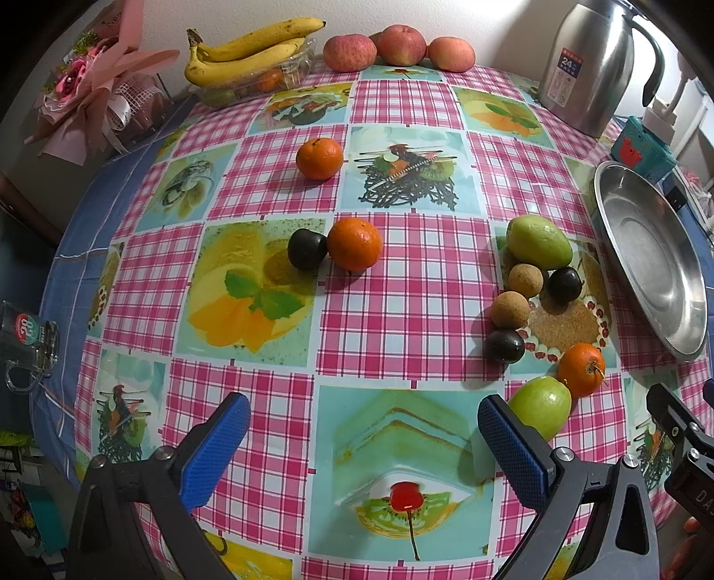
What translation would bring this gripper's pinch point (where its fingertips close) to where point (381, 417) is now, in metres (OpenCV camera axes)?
(0.012, 0.028, 0.027)

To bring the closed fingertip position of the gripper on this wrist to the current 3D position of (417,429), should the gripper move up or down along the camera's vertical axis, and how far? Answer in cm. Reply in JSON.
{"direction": "down", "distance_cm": 3.5}

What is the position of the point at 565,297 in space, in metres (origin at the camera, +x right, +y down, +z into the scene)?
(0.150, -0.012, 0.161)

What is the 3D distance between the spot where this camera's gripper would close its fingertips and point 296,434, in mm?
63

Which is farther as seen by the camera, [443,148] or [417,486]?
[443,148]

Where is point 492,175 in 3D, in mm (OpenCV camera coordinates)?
(121, -128, 209)

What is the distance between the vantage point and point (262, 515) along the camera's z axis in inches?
5.35

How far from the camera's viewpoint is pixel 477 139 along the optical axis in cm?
22.5

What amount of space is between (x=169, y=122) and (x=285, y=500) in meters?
0.580

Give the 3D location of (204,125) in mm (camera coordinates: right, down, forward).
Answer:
(-225, -271, 275)

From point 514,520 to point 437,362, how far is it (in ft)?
0.417

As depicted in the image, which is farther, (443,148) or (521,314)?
(443,148)

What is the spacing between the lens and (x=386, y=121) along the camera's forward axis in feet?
0.781

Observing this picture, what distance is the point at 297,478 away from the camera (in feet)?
0.477

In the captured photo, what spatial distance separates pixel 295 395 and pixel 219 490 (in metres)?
0.094

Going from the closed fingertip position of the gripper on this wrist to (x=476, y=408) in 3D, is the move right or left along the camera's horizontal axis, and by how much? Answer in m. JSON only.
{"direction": "right", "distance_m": 0.073}

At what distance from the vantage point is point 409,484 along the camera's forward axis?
140mm

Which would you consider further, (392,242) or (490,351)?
(392,242)

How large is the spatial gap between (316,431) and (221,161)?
0.287m

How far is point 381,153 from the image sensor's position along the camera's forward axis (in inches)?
8.82

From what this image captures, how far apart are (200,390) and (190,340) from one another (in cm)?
4.1

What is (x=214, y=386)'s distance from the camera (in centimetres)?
17.0

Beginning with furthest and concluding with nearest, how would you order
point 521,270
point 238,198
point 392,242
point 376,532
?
1. point 238,198
2. point 392,242
3. point 521,270
4. point 376,532

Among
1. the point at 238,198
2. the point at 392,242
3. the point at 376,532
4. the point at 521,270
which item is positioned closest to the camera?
the point at 376,532

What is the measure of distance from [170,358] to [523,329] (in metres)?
0.268

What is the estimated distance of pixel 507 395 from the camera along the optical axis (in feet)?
0.512

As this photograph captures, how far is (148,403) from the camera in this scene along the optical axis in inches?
6.60
